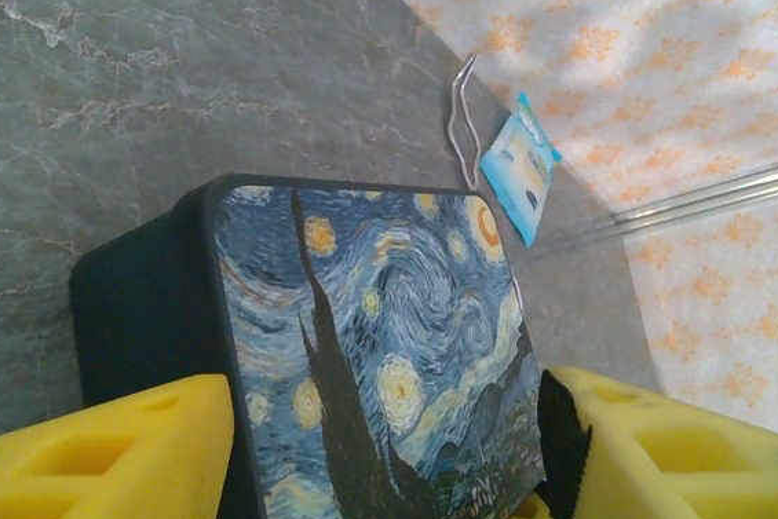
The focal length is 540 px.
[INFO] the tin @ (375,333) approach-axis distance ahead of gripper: 2.4 inches.
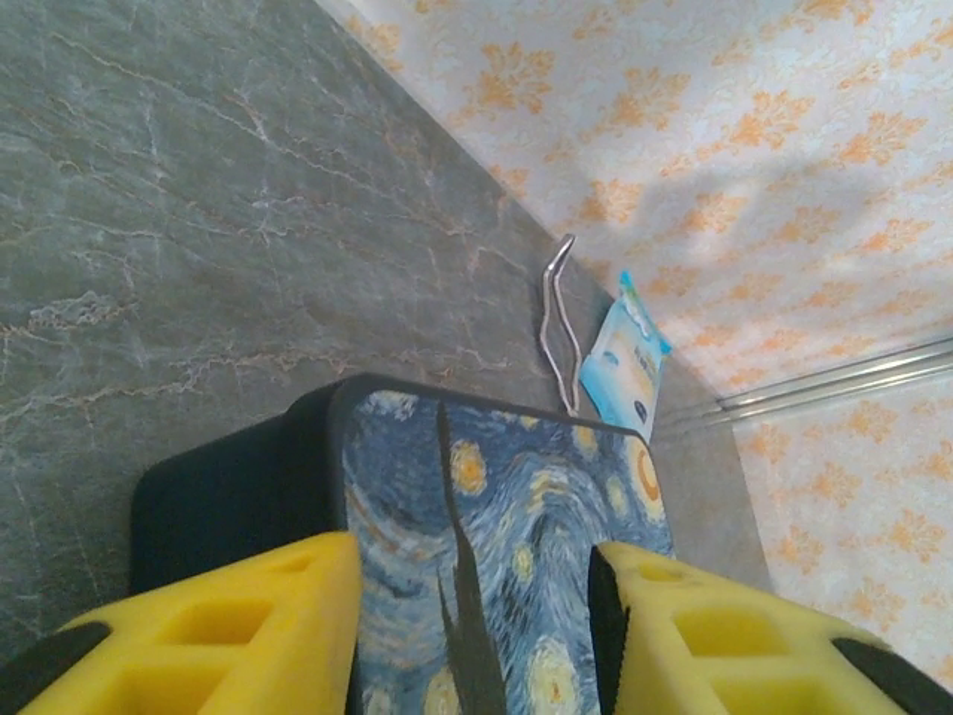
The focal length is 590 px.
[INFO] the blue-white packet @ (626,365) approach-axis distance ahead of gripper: 13.4 inches.
